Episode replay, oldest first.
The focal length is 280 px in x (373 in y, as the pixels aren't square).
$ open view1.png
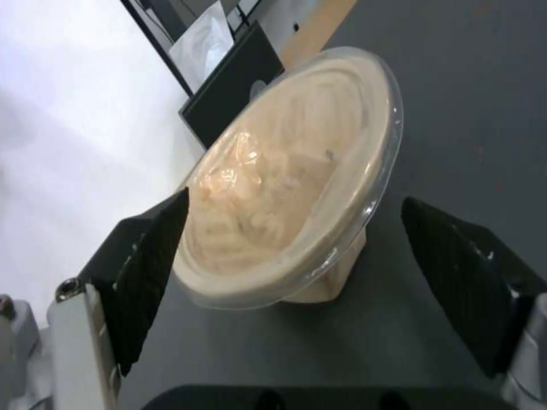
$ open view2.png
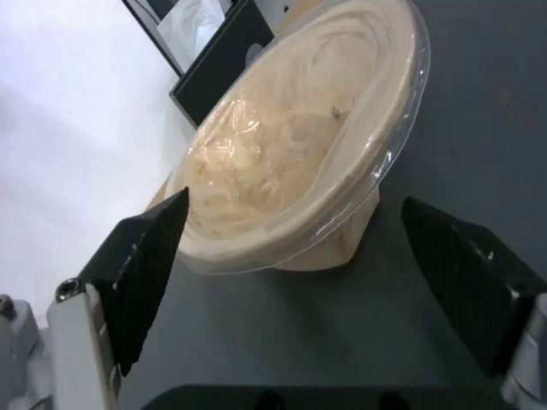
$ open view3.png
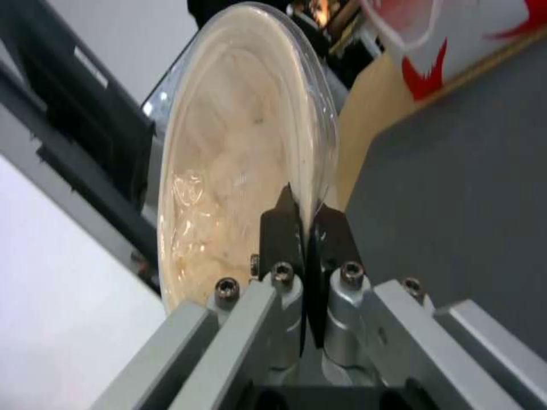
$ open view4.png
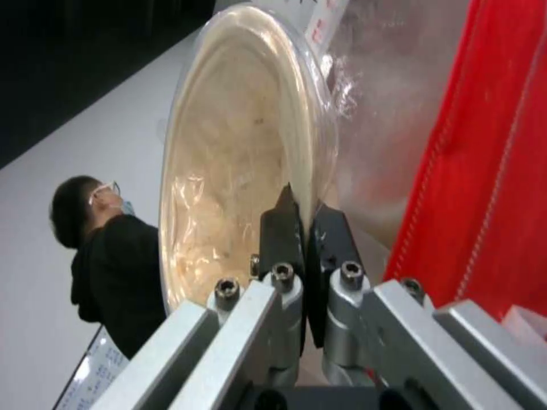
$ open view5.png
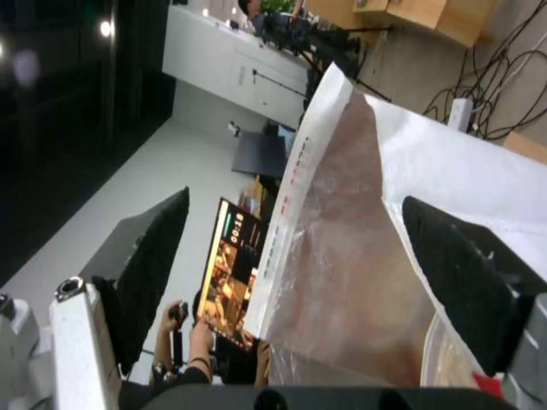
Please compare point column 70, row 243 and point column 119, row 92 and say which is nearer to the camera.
Point column 70, row 243.
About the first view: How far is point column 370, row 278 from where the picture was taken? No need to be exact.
0.16 m.
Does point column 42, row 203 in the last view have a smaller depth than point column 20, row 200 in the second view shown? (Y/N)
N.
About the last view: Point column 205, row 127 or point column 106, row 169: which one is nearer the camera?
Point column 106, row 169.
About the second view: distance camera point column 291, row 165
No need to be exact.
0.19 m.
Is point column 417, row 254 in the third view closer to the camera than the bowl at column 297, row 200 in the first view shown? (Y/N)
N.
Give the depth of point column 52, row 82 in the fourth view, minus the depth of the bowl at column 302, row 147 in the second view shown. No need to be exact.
3.51 m.
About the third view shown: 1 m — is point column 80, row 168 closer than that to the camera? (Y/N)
Y.
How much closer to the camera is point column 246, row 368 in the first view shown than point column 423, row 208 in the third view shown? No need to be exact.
0.20 m.
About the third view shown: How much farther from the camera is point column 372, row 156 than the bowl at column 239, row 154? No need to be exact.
0.40 m.
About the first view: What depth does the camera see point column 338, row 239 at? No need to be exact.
0.10 m.
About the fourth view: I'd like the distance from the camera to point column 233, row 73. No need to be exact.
0.16 m.
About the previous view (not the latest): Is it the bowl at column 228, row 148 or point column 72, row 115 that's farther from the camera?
Point column 72, row 115.
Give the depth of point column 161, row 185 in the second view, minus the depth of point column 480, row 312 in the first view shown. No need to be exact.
0.56 m.
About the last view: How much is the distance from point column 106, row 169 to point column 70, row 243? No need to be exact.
1.50 m.
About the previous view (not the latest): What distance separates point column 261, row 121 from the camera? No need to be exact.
0.17 m.
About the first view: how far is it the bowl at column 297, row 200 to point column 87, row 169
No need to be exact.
0.57 m.
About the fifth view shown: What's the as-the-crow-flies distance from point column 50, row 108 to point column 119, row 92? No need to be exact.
1.70 m.
